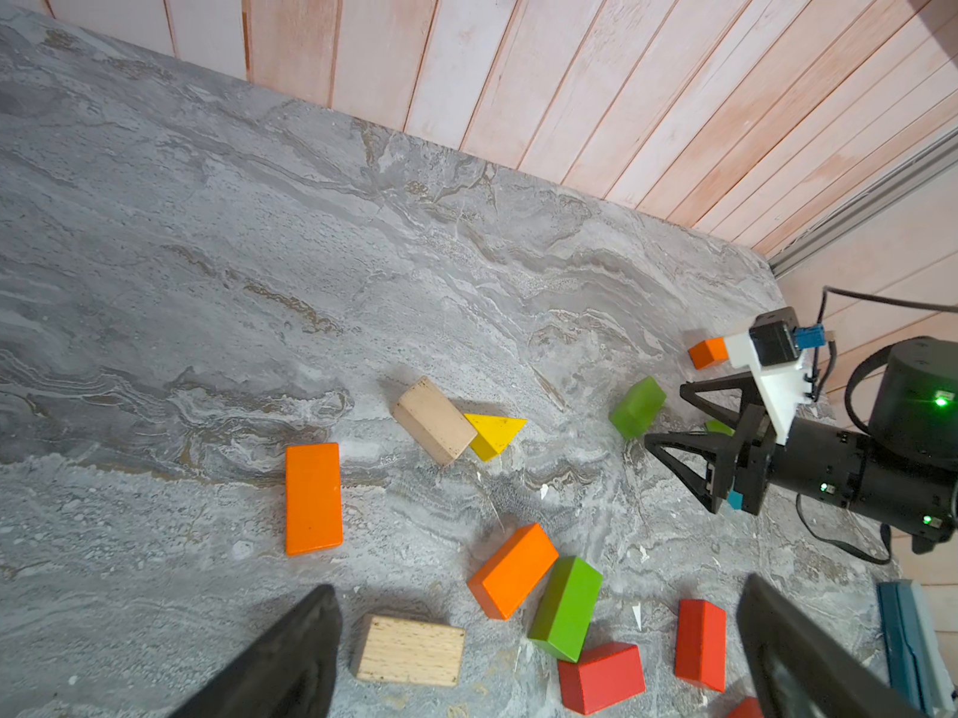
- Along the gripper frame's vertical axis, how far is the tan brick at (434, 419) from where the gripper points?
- 3.1 inches down
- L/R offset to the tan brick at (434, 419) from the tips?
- 3.0 inches to the left
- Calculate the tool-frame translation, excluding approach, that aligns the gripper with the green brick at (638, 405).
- 4.0 inches to the right, 5.0 inches down
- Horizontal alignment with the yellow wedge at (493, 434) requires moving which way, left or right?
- left
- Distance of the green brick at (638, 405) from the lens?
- 15.9 inches
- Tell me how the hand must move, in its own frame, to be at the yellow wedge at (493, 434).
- 1.4 inches to the left, 3.9 inches down, 7.8 inches forward
